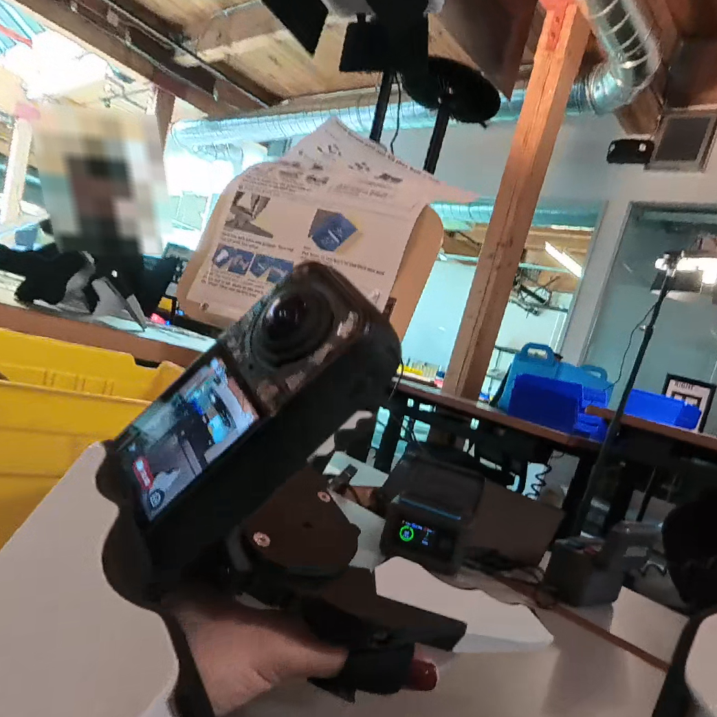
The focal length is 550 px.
- Is the spot at (672, 47) nearer than 10 m to the camera or not? Answer yes or no.
- Yes
- What is the direct line distance between the spot at (119, 491) and the spot at (710, 491), in meters? Reply in plain English.
- The spot at (119, 491) and the spot at (710, 491) sit about 2.03 m from each other.
- Depth-wise, the spot at (119, 491) or the spot at (699, 574): which comes first? Reply in plain English.
- Of the spot at (119, 491) and the spot at (699, 574), the shallower in depth is the spot at (119, 491).
